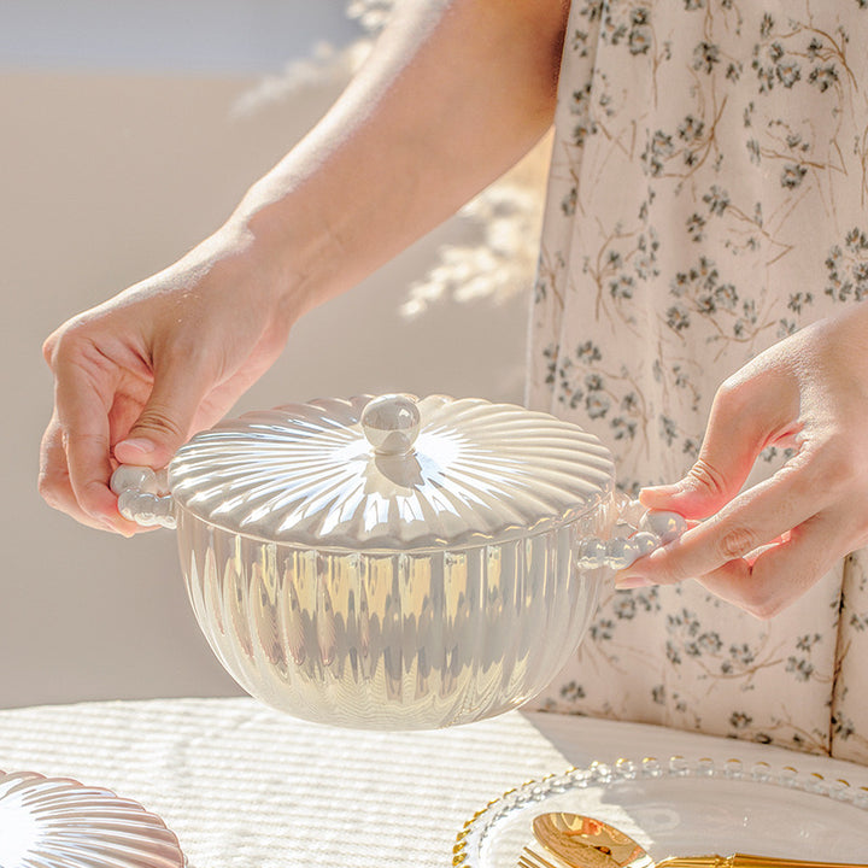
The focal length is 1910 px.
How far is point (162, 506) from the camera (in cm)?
76.4
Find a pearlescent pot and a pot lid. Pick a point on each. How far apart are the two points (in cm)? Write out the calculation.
Pearlescent pot: pixel (392, 555), depth: about 68.4 cm
Pot lid: pixel (393, 471), depth: about 72.3 cm
Gap across the image: about 2.9 cm
Depth gap = 72.3 - 68.4 = 3.9 cm
Distance = sqrt(gap across the image^2 + depth gap^2) = sqrt(2.9^2 + 3.9^2) = 4.9 cm
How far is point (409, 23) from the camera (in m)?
1.056
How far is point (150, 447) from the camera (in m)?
0.841
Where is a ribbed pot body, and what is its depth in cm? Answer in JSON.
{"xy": [392, 621], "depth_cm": 69.7}
